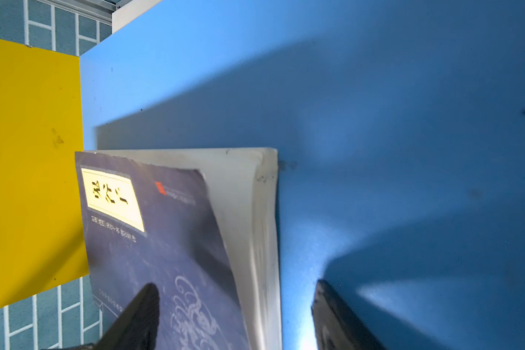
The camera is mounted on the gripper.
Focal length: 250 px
Say the book at pixel (178,210) is blown rightward. Does it drift toward the edge or the middle of the image?
the middle

Is the part of the blue board at pixel (377,48) lost if only the right half of the frame is kept?
no

